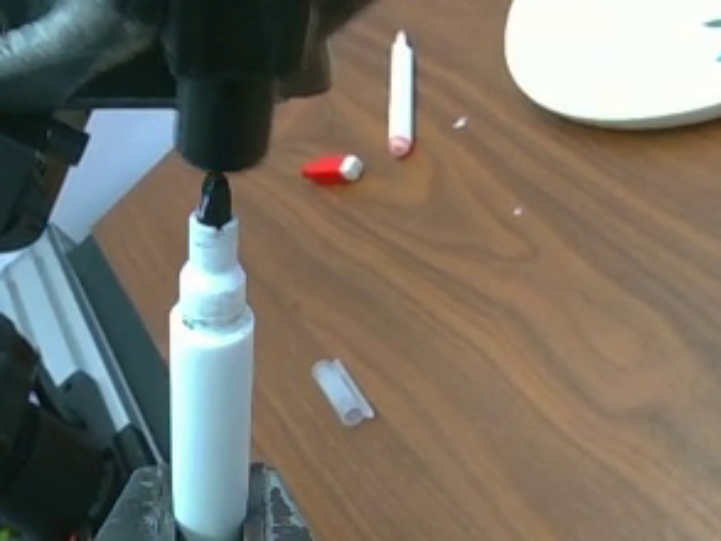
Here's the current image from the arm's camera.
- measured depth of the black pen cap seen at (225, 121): 8 centimetres
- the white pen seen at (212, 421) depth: 11 centimetres
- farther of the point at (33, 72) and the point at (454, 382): The point at (454, 382)
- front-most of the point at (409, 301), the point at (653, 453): The point at (653, 453)
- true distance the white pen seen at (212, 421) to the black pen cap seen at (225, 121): 4 centimetres
